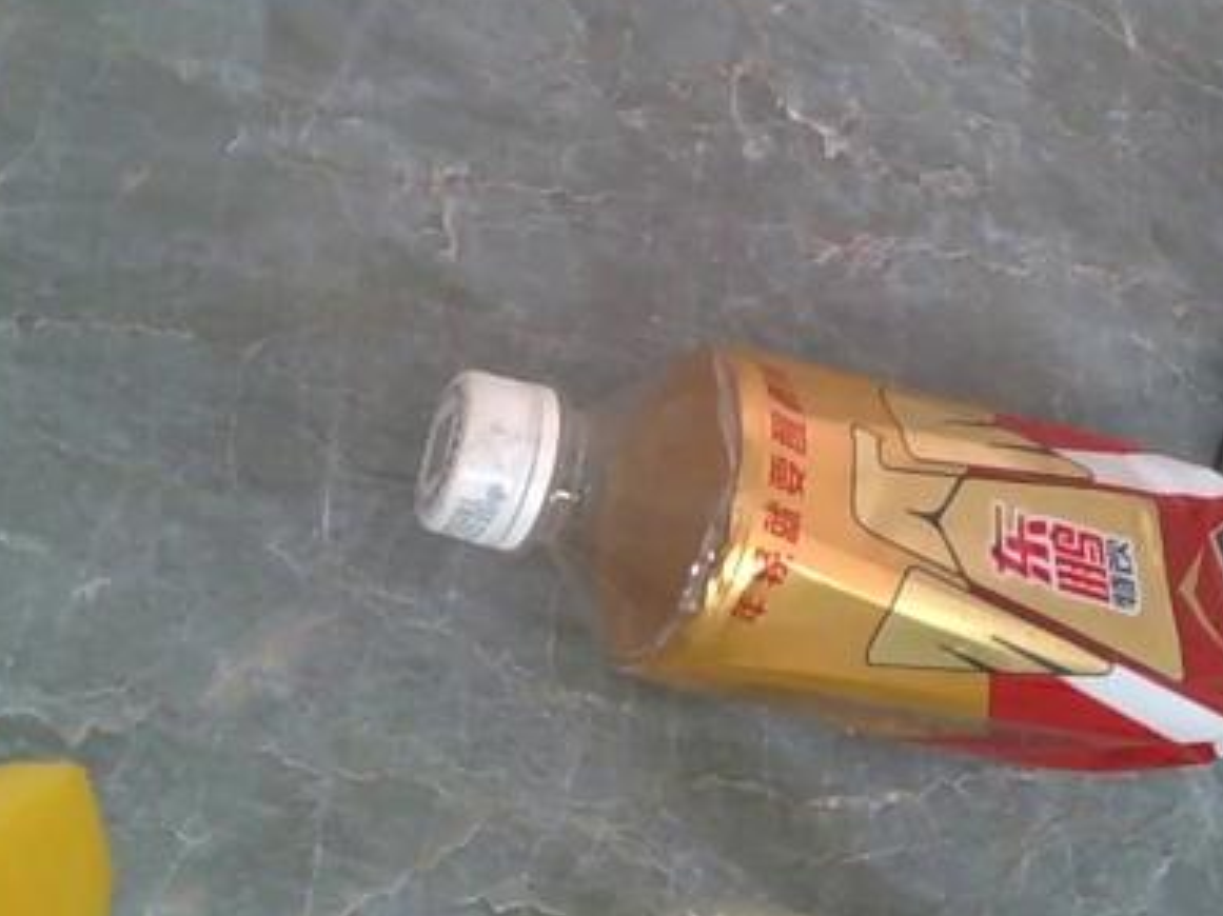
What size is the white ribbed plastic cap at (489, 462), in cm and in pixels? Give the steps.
True span: about 2.8 cm
Endpoints: (472, 540), (508, 380)
Span in pixels = sqrt((508 - 472)^2 + (540 - 380)^2) = 164 px
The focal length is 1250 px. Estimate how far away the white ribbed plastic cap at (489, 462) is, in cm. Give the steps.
Distance = focal length * true span / span in pixels = 1250 * 2.8 / 164 = 21.3 cm
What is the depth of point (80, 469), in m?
0.22
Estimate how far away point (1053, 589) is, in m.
0.24
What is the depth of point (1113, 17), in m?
0.40
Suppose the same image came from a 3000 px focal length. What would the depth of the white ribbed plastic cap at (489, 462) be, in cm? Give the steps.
Distance = focal length * true span / span in pixels = 3000 * 2.8 / 164 = 51.2 cm
